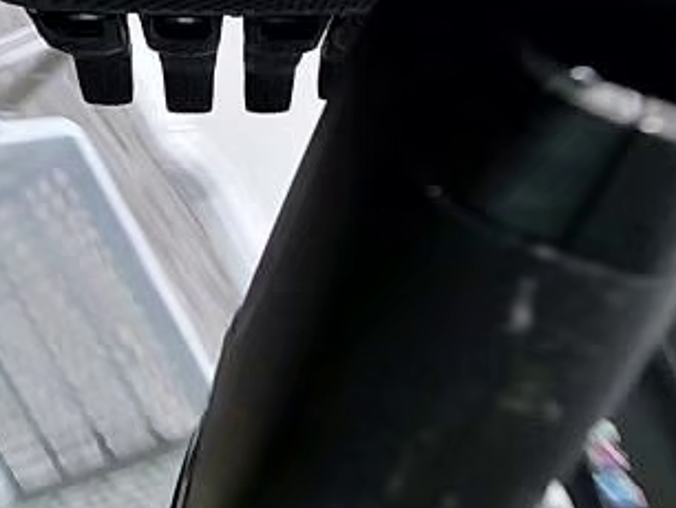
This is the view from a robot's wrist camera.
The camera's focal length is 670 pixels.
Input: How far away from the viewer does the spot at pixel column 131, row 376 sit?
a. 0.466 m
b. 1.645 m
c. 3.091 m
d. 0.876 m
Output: a. 0.466 m
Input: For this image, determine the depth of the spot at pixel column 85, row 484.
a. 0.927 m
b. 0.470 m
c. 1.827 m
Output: b. 0.470 m
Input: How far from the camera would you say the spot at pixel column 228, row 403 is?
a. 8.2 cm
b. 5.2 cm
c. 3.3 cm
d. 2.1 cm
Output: a. 8.2 cm
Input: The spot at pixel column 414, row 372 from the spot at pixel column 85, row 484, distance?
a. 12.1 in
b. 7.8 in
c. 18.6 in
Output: c. 18.6 in
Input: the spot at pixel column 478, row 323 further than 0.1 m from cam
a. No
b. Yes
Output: a. No
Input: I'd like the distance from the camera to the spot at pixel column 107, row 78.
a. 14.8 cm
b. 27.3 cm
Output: a. 14.8 cm
